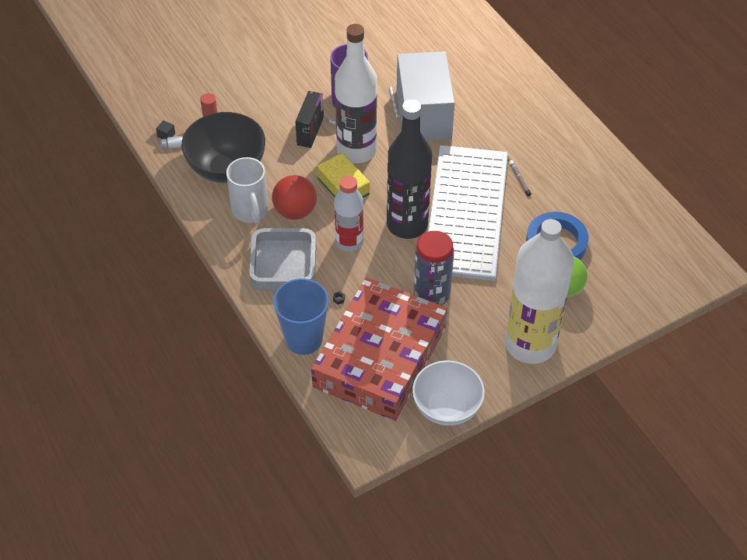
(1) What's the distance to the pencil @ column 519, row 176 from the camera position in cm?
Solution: 241 centimeters
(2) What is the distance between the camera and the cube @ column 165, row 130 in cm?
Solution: 245 centimeters
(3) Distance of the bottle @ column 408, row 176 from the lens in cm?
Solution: 219 centimeters
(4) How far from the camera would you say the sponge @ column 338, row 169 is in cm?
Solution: 238 centimeters
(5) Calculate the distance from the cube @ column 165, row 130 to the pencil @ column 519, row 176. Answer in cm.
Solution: 68 centimeters
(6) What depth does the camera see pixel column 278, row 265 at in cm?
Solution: 229 centimeters
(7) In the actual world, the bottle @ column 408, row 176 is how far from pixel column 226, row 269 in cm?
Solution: 37 centimeters
